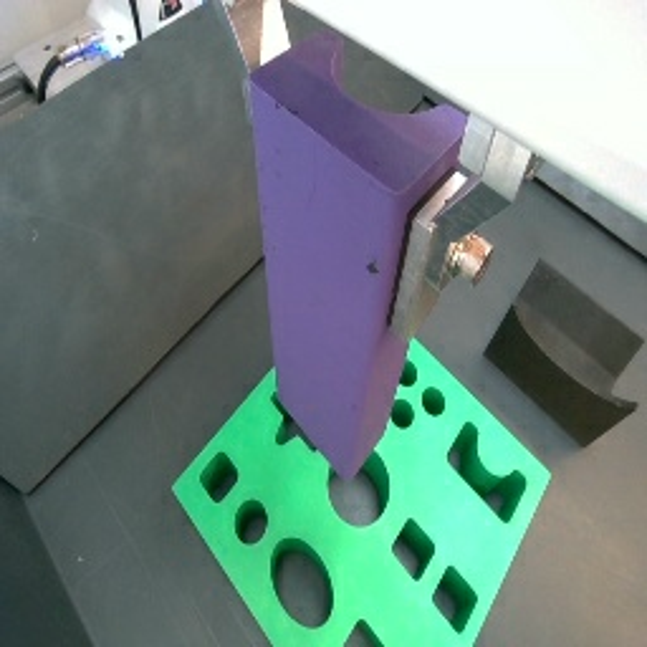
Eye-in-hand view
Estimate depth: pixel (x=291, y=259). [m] 0.155
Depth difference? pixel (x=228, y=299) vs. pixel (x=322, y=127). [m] 0.338
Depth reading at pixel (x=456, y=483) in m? 0.324
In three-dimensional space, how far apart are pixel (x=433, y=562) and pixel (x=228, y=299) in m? 0.289
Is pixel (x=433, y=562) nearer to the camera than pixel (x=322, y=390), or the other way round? pixel (x=322, y=390)
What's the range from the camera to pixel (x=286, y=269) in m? 0.162
